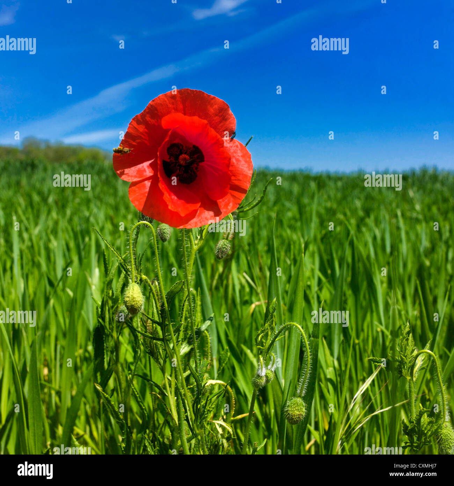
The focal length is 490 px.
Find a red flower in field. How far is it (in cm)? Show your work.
Pixel: (184, 159)
Endpoints: (165, 93), (203, 223)
Span in pixels = sqrt((203 - 165)**2 + (223 - 93)**2) = 135 px
True span ~ 7.6 cm
Depth = focal length * true span / span in pixels = 490 * 7.6 / 135 = 27.6 cm
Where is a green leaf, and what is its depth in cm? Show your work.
Pixel: (35, 404)
Endpoints: (35, 337), (36, 453)
Span in pixels = sqrt((36 - 35)**2 + (453 - 337)**2) = 116 px
True span ~ 8.4 cm
Depth = focal length * true span / span in pixels = 490 * 8.4 / 116 = 35.5 cm
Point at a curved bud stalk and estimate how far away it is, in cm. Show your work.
Pixel: (261, 377)
Endpoints: (244, 453), (296, 323)
Span in pixels = sqrt((296 - 244)**2 + (453 - 323)**2) = 140 px
True span ~ 8.1 cm
Depth = focal length * true span / span in pixels = 490 * 8.1 / 140 = 28.4 cm
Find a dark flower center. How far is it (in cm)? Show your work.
Pixel: (183, 162)
Endpoints: (178, 180), (189, 147)
Span in pixels = sqrt((189 - 178)**2 + (180 - 147)**2) = 35 px
True span ~ 2.1 cm
Depth = focal length * true span / span in pixels = 490 * 2.1 / 35 = 29.4 cm
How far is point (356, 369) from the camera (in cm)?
47.8
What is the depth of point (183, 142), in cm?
28.9
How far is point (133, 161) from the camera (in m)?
0.276
